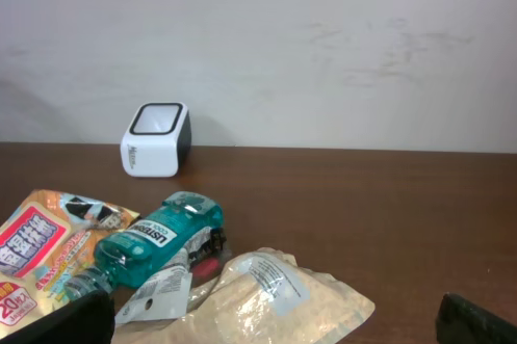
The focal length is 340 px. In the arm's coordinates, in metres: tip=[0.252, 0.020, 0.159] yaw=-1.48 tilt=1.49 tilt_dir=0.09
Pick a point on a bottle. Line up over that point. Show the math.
Bottle: pixel (134, 250)
Going straight down, the gripper lands: below the picture
Error right in the picture ≈ -0.139 m
Error up in the picture ≈ 0.186 m
Picture right, in the arm's axes = (cos(yaw), sin(yaw)) = (cos(-1.48), sin(-1.48)) = (0.091, -0.996)
Picture up, in the arm's axes = (-sin(yaw), cos(yaw)) = (0.996, 0.091)
Move = error right × picture right + error up × picture up = -0.139 × (0.091, -0.996) + 0.186 × (0.996, 0.091) = (0.173, 0.155) m
Target = tip + move = (0.252, 0.020) + (0.173, 0.155) = (0.425, 0.175) m
Length of the move = √(0.173² + 0.155²) = 0.232 m
Lined up before the move (within 0.02 m)? 0.232 ≥ 0.02, so no
